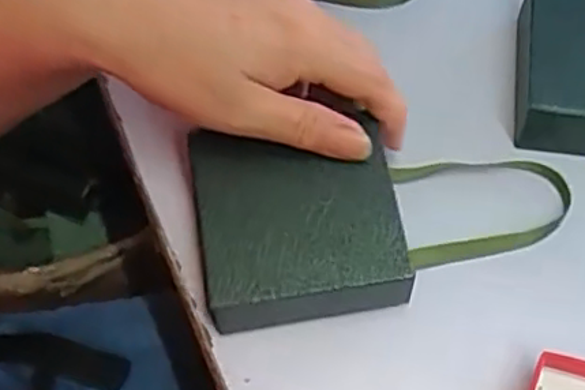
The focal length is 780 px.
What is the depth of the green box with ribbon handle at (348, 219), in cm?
36.7
